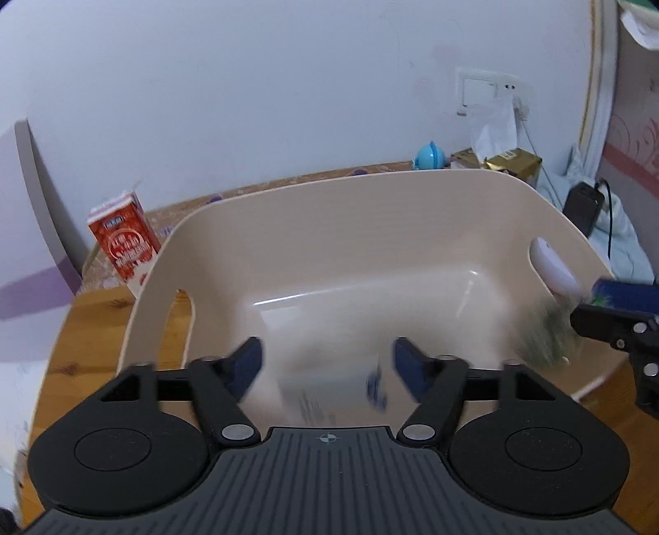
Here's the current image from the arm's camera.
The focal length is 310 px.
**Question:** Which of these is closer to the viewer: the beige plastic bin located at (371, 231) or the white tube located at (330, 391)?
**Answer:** the white tube

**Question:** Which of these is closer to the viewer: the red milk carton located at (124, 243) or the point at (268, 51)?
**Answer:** the red milk carton located at (124, 243)

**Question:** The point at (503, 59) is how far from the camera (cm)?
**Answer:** The depth is 39.3 cm.

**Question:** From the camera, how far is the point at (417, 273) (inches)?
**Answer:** I'd estimate 11.9 in.

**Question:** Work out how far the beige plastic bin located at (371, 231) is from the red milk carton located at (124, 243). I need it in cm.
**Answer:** The distance is about 24.9 cm.

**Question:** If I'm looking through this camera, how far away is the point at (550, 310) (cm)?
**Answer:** 19.5 cm from the camera.

